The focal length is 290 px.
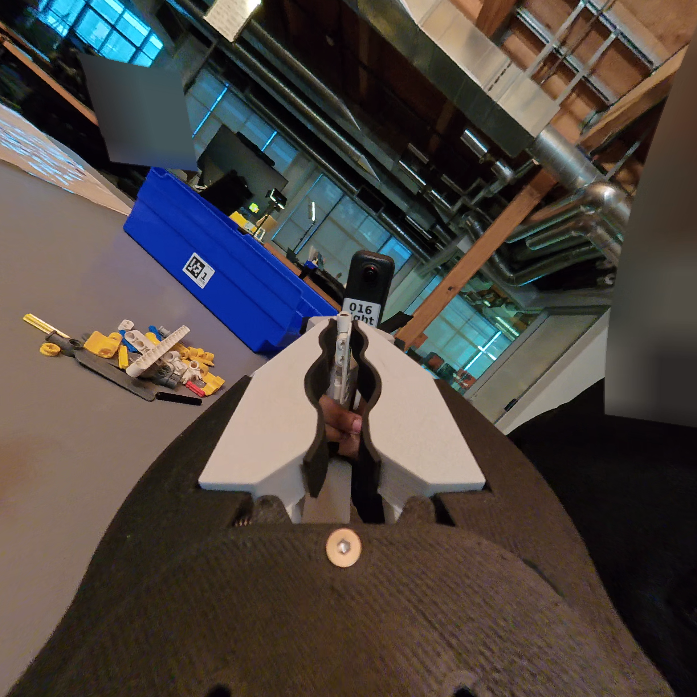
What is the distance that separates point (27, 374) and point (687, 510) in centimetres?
38.6

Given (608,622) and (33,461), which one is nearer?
(608,622)

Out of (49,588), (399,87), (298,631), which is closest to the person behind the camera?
(298,631)

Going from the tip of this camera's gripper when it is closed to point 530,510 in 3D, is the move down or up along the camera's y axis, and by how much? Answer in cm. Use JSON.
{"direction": "down", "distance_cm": 4.7}

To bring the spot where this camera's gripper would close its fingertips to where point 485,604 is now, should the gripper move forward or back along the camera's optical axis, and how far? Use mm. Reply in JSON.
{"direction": "back", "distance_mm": 109}

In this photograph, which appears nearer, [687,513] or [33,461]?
[33,461]

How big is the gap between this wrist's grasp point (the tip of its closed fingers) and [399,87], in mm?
4630

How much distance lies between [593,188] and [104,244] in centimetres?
278.0

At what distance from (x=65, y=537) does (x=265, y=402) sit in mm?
93

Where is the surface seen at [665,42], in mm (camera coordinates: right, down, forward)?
(2087, -2011, 1923)

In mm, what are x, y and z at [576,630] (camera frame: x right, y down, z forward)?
(32, 40, 41)

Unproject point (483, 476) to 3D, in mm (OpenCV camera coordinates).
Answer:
(30, 29, 66)

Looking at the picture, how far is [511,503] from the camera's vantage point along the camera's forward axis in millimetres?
61

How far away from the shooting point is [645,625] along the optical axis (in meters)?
0.165

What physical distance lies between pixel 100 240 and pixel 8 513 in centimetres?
33.1

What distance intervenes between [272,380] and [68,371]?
0.473 feet

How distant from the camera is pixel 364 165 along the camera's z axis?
475.7 cm

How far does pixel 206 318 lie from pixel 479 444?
35.6 centimetres

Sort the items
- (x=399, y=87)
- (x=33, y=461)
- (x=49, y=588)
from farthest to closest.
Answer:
(x=399, y=87) > (x=33, y=461) > (x=49, y=588)

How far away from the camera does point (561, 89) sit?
8.121 ft

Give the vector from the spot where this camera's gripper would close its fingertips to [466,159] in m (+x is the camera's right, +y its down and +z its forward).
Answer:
(1.455, -2.312, 3.448)

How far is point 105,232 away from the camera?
1.171 feet

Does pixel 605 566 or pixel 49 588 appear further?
pixel 605 566

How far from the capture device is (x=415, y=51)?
87.94 inches

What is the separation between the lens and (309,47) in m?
4.005

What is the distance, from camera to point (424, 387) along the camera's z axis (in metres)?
0.091

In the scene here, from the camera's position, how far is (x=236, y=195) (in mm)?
2200
